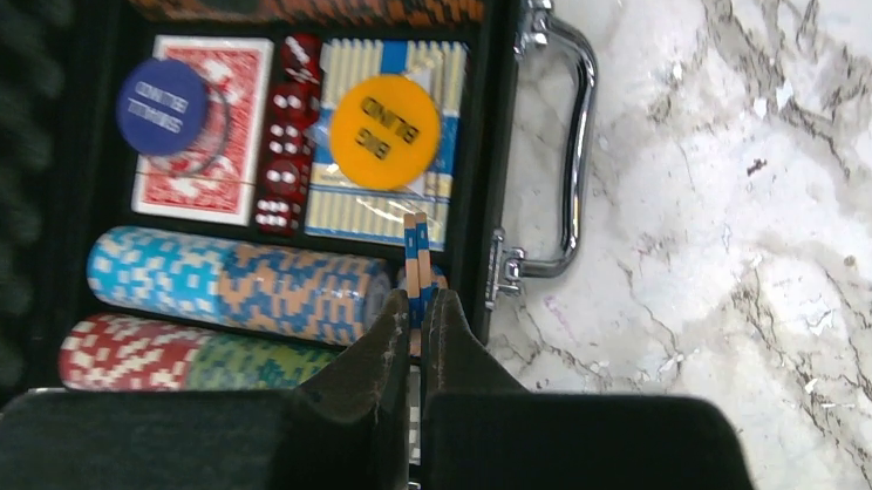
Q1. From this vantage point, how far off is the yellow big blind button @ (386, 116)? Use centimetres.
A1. 21.2 centimetres

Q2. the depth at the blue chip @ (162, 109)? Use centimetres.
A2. 24.2 centimetres

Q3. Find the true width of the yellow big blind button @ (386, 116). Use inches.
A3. 1.9 inches

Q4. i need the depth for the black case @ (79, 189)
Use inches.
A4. 9.6 inches

